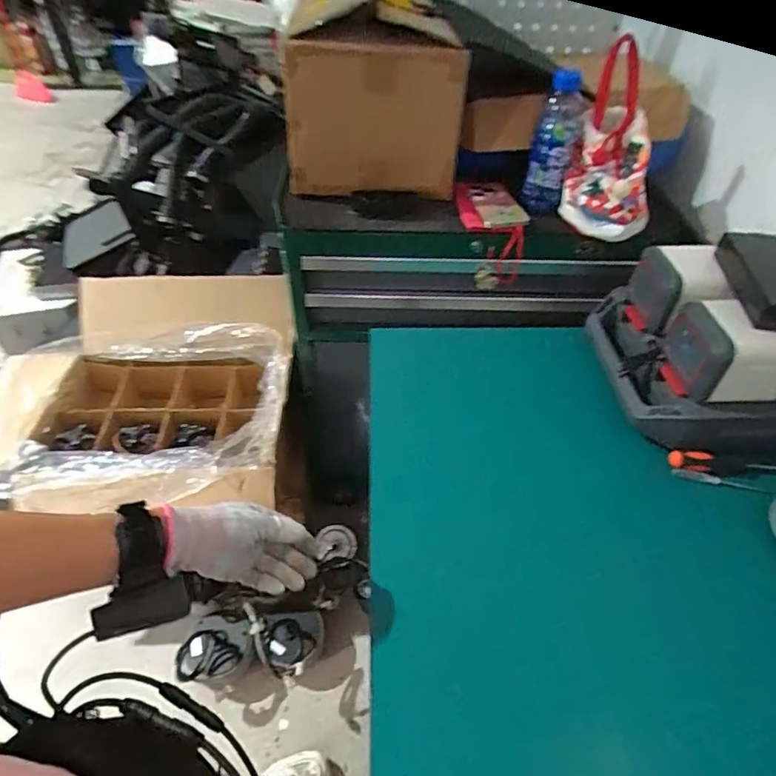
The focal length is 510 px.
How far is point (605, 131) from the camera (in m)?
0.75
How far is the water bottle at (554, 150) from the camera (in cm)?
85.5
